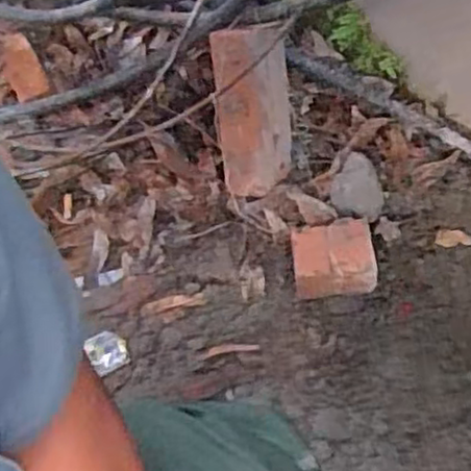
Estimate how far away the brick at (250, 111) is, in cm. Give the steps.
Edges: (245, 28), (261, 197)
Actual size ≈ 21.4 cm
Size in pixels = sqrt((261 - 245)^2 + (197 - 28)^2) = 170 px
Focal length ≈ 710 px
Distance = focal length * actual size / size in pixels = 710 * 21.4 / 170 = 89.4 cm
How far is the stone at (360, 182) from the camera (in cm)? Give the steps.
Edges: (356, 151), (356, 217)
Actual size ≈ 8.3 cm
Size in pixels = 217 - 151 = 66 px
Distance = focal length * actual size / size in pixels = 710 * 8.3 / 66 = 89.3 cm
